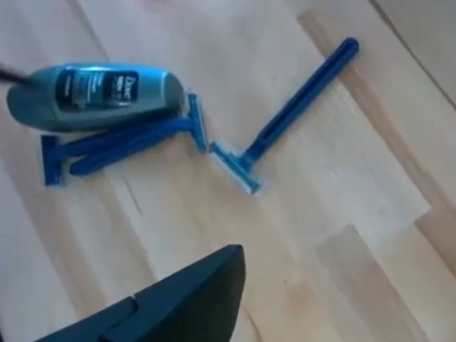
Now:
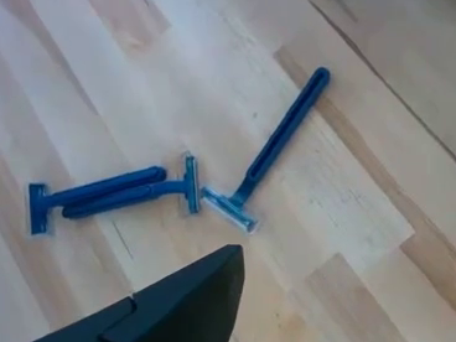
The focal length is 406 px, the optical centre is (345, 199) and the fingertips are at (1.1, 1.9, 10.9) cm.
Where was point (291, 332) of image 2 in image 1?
[298, 301]
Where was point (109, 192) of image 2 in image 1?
[120, 146]
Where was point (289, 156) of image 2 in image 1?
[306, 122]
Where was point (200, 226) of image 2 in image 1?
[207, 180]
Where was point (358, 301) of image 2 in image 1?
[368, 275]
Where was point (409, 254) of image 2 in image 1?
[423, 231]
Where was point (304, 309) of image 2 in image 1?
[312, 278]
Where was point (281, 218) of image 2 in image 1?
[293, 184]
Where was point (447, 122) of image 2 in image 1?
out of view
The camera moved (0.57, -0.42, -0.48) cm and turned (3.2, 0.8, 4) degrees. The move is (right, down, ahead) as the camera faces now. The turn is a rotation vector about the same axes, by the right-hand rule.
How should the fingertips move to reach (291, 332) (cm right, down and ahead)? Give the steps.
Same point in image 1: (298, 301)
Lens distortion: small
With the camera's turn undone = (298, 301) rotated by (-3.2, -0.8, -4) degrees = (300, 329)
Shift in x = 300 − 291 = 9 px, too small to triangulate
Depth by eye ≈ 24.8 cm
Right of the camera = (x − centre x) × depth / focal length = (291 − 345) × 24.8 / 406 = -3.3 cm
Down from the camera = (y − centre y) × depth / focal length = (332 − 199) × 24.8 / 406 = 8.1 cm
Offset = (right, down, depth) − fingertips = (-3.3, 8.1, 24.8) − (1.1, 1.9, 10.9) = (-4.4, 6.2, 13.9) cm
If I closed now, would that point be between the fingertips? no
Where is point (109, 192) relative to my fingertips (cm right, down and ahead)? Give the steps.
Same point in image 1: (120, 146)
Lens distortion: small
With the camera's turn undone = (120, 146) rotated by (-3.2, -0.8, -4) degrees = (111, 185)
Shift in y = 185 − 192 = -7 px, too small to triangulate
Depth by eye ≈ 28.5 cm
Right of the camera ≈ -16.8 cm
Down from the camera ≈ -0.5 cm
Offset = (right, down, depth) − fingertips = (-16.8, -0.5, 28.5) − (1.1, 1.9, 10.9) = (-17.9, -2.4, 17.6) cm
If I closed now, would that point be between the fingertips? no
